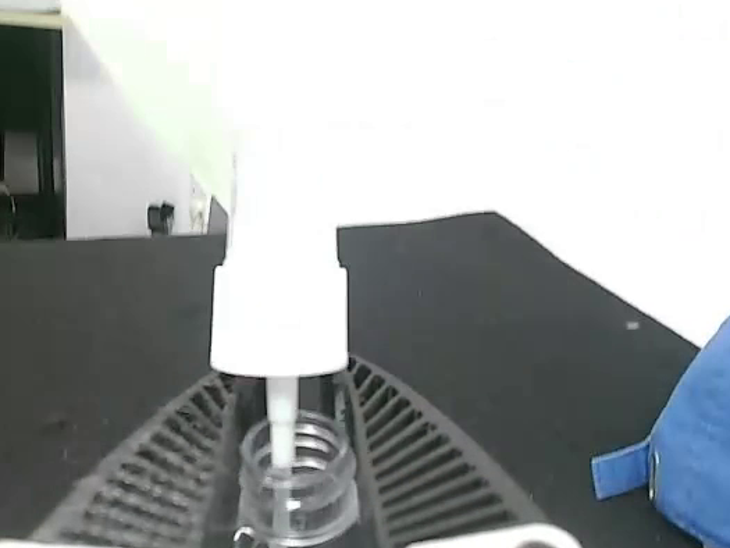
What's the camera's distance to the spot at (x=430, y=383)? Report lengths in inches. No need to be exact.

13 inches.

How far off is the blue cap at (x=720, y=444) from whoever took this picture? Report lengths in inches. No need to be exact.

Depth: 11 inches.

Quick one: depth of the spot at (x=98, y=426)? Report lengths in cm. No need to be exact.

I'd estimate 26 centimetres.

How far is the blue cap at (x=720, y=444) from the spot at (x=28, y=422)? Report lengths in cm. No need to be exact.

Around 29 centimetres, point to point.

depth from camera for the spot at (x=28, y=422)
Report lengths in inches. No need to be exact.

Roughly 10 inches from the viewpoint.

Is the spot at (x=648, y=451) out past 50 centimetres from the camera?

no

